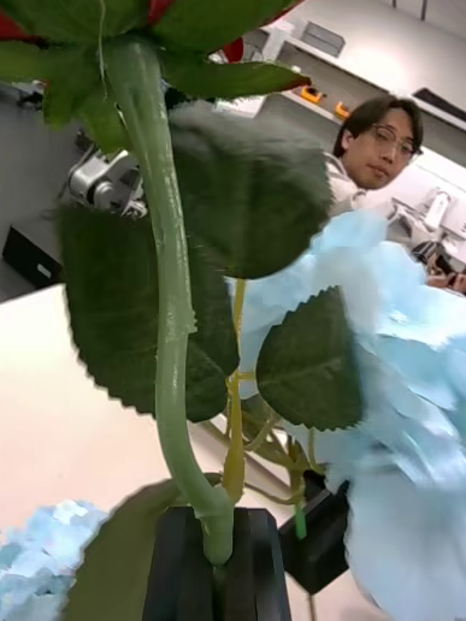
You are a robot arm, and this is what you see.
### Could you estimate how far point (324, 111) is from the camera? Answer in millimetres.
5184

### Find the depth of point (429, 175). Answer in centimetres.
248.9

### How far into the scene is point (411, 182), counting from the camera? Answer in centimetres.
251.3

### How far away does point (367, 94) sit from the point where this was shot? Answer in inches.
199.9

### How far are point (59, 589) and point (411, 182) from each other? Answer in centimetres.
260.3

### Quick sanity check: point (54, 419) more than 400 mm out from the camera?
yes

